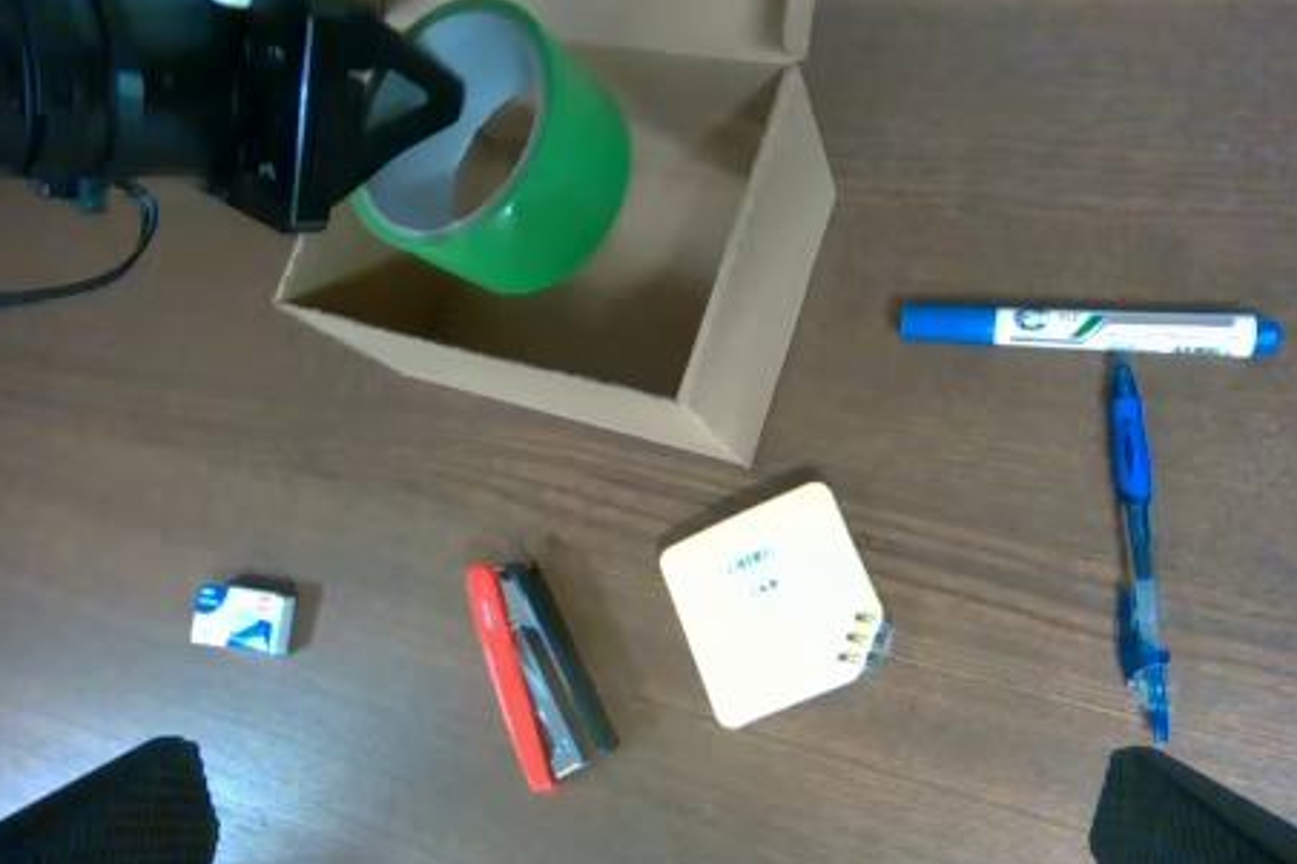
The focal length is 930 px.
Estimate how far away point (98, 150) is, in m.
0.232
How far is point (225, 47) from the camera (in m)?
0.250
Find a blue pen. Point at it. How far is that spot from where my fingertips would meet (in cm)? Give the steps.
Where the fingertips would meet: at (655, 788), depth: about 9.5 cm
Blue pen: at (1140, 650), depth: about 34.2 cm
Forward = object depth - fingertip depth = 34.2 - 9.5 = 24.7 cm
Right of the fingertips: about 17.9 cm
Down from the fingertips: about 4.1 cm
Straight-line distance = sqrt(forward^2 + right^2 + down^2) = sqrt(24.7^2 + 17.9^2 + 4.1^2) = 30.8 cm
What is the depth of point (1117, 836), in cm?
9.1
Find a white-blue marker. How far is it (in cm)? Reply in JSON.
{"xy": [1235, 334], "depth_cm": 34.8}
